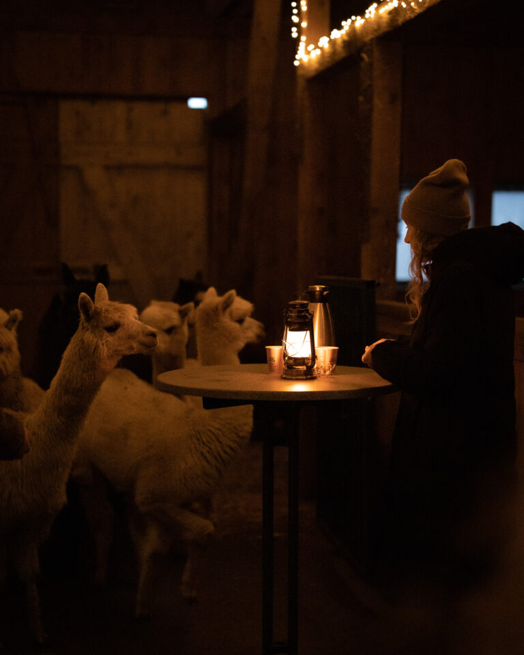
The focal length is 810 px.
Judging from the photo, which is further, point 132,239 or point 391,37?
point 132,239

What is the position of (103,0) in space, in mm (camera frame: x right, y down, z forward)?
(-1811, -3734, 9242)

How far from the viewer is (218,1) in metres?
8.73

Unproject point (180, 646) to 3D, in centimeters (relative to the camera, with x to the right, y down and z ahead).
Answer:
(-38, 150, 381)

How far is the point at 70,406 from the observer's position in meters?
3.63

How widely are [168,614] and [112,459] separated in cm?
85

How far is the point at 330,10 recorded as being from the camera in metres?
5.54

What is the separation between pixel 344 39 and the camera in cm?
506

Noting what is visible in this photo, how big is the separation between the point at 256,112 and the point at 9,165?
156 inches

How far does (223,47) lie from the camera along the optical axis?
9.57 meters

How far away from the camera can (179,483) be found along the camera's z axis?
4.09m

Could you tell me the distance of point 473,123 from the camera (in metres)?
8.37

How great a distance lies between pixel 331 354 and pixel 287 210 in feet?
17.6

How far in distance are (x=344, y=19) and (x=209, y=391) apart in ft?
10.7

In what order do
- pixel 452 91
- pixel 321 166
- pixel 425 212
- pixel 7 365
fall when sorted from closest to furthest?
pixel 425 212
pixel 7 365
pixel 321 166
pixel 452 91

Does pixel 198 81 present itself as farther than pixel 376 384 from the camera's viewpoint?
Yes

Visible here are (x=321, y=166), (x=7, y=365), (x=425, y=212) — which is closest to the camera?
(x=425, y=212)

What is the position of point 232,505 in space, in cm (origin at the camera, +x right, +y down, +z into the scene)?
(-22, 130, 592)

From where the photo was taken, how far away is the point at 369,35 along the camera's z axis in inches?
183

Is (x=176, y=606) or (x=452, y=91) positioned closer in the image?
(x=176, y=606)

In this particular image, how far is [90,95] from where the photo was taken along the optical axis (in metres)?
9.52

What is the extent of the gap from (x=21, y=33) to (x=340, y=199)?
206 inches

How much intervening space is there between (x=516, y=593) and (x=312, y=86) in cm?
388
